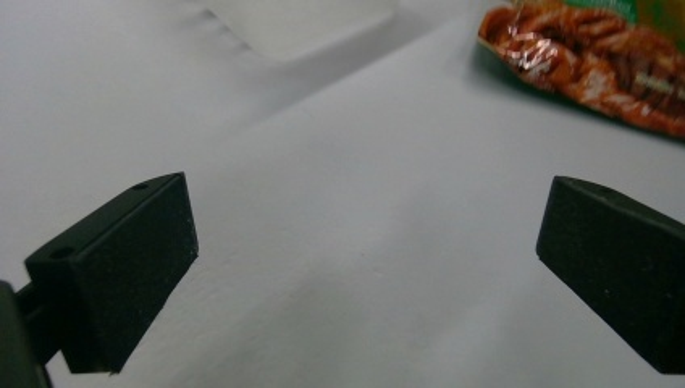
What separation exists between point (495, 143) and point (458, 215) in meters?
0.058

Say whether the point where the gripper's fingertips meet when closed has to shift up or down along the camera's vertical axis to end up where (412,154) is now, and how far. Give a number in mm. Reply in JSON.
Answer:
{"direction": "up", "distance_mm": 24}

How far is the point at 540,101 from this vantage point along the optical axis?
224mm

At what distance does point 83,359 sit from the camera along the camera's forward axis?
0.202ft

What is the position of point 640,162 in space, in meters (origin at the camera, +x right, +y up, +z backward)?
(0.171, 0.018, -0.200)

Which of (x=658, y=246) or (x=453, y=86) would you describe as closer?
(x=658, y=246)

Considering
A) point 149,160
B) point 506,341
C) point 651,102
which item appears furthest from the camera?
point 651,102

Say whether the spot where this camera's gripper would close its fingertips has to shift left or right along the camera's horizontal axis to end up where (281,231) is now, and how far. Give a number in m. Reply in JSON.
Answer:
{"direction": "left", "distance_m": 0.037}

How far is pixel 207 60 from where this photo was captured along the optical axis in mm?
221

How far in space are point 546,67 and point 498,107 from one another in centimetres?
4.2

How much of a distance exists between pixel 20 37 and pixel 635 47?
398 mm

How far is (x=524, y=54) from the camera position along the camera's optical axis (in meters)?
0.223

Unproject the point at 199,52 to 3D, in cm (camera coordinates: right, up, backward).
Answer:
(-9.2, 9.1, -22.5)

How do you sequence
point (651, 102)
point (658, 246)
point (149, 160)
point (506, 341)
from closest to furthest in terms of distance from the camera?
point (658, 246) < point (506, 341) < point (149, 160) < point (651, 102)

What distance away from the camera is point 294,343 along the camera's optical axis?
13.3cm

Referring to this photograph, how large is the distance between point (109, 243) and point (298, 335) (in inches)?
3.48

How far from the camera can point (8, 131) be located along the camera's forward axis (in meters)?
0.179

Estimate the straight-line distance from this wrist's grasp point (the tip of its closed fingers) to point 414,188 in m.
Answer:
0.071

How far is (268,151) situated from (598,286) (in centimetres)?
15.1

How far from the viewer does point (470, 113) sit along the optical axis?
21.2cm

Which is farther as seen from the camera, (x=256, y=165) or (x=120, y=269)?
(x=256, y=165)

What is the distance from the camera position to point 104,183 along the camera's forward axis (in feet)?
0.544

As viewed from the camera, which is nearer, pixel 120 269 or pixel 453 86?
pixel 120 269

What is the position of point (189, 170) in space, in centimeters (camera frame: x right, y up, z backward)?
(-7.6, 1.2, -17.3)

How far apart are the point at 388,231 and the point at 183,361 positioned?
97 millimetres

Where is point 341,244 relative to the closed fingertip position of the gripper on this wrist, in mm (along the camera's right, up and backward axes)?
(-10, -21, -46)

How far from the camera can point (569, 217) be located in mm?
79
